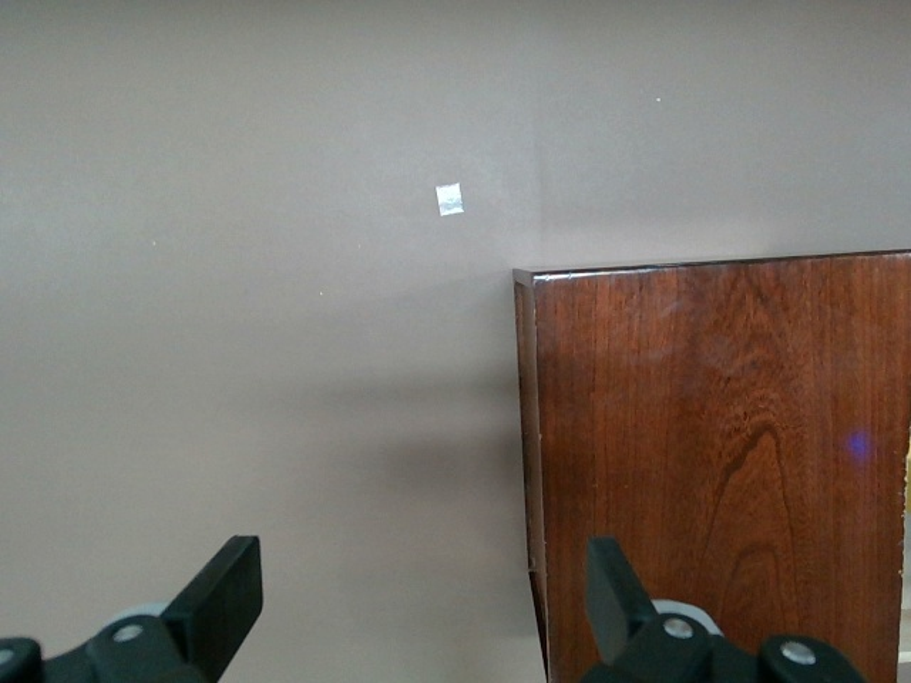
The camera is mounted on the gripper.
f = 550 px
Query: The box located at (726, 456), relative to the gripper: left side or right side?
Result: right
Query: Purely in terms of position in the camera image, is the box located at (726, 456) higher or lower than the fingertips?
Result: higher
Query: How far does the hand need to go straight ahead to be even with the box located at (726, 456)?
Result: around 213 mm
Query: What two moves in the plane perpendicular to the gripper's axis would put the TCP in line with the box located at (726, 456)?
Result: 194 mm to the right, then 31 mm down
